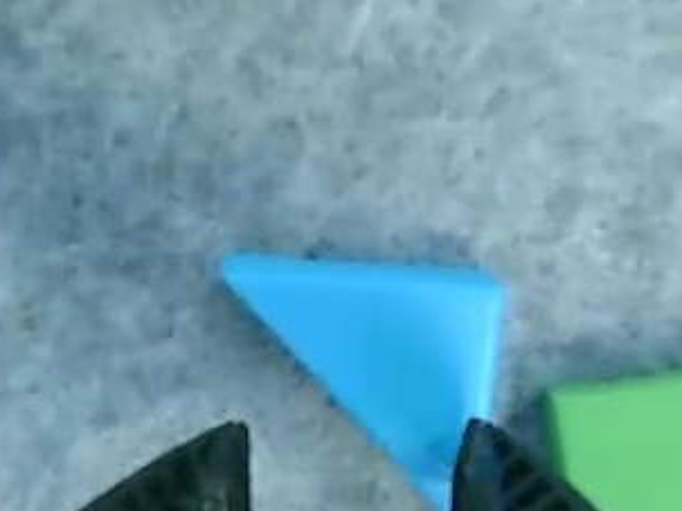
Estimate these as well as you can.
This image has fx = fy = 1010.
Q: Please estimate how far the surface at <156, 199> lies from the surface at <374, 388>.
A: It's about 36 mm.
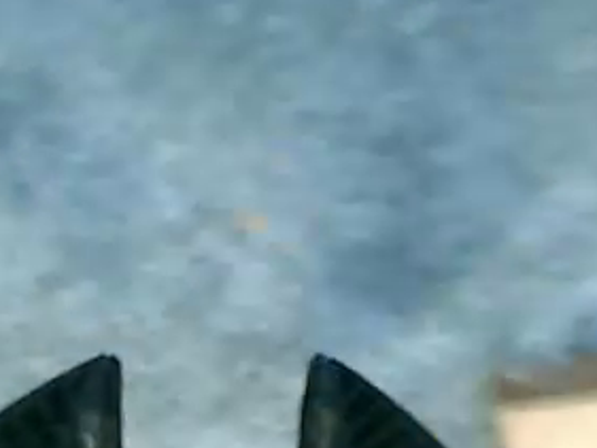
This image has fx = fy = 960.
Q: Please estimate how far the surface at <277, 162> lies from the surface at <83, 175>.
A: It's about 24 mm.
